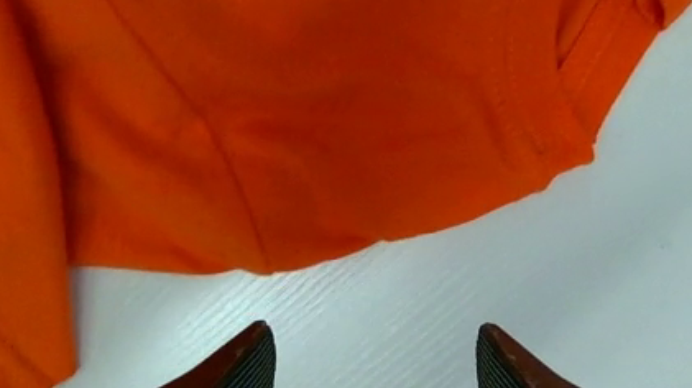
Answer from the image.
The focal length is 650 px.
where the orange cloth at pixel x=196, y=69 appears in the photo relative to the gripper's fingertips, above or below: above
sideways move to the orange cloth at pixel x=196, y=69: 5.4 cm left
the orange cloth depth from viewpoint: 19.2 cm
